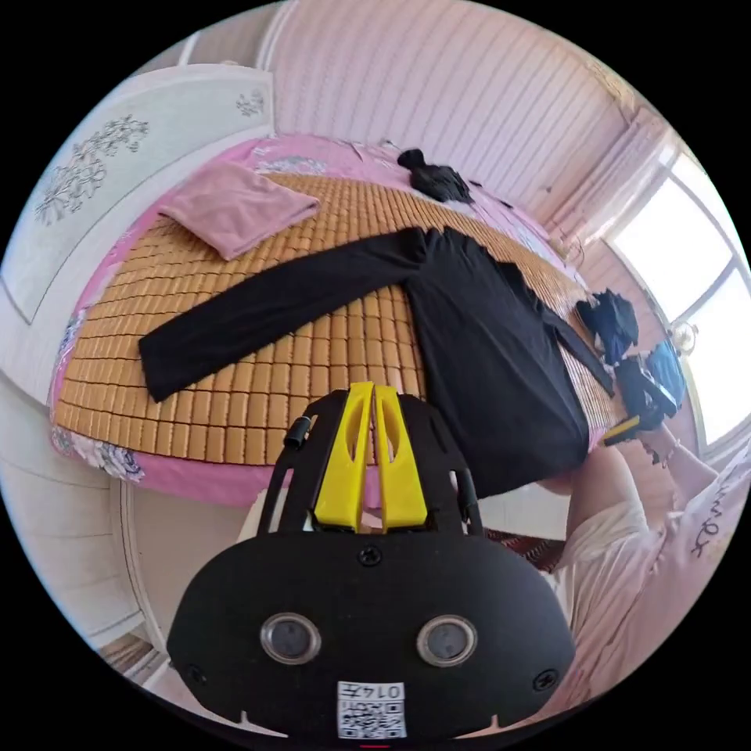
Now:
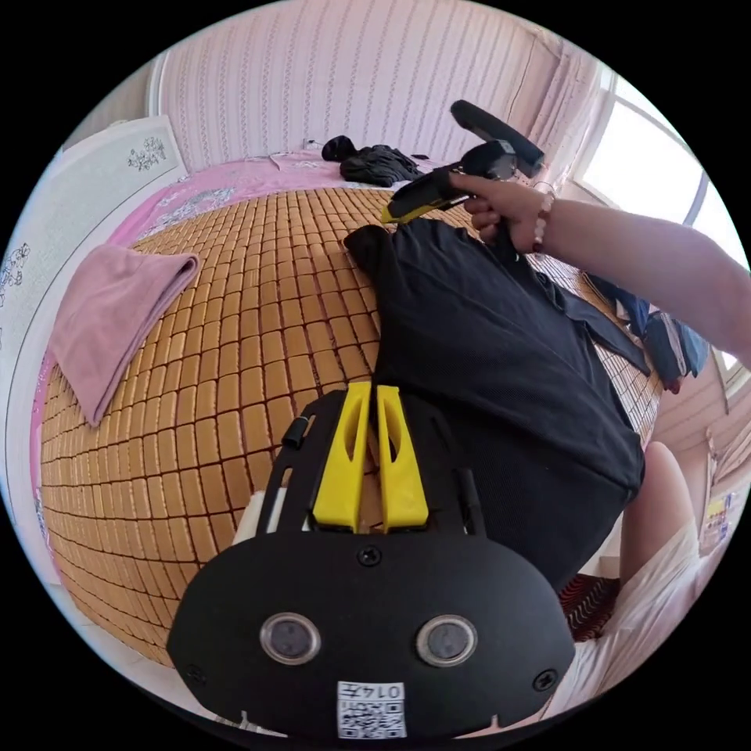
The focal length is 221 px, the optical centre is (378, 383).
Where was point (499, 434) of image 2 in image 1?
[472, 336]
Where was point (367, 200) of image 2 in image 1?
[426, 209]
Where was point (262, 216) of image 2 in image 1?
[355, 194]
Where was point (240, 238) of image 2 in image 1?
[342, 204]
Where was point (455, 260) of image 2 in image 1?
[472, 261]
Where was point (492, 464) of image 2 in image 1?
[466, 346]
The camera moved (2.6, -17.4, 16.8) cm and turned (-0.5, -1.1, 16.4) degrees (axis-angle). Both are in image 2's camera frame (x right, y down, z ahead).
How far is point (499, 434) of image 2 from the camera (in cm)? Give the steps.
Same point in image 1: (472, 336)
Lens distortion: too large to triangulate
Depth by eye ≈ 18.4 cm
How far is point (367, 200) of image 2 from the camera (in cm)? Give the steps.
Same point in image 1: (426, 209)
Lens distortion: too large to triangulate
Depth by eye ≈ 41.6 cm
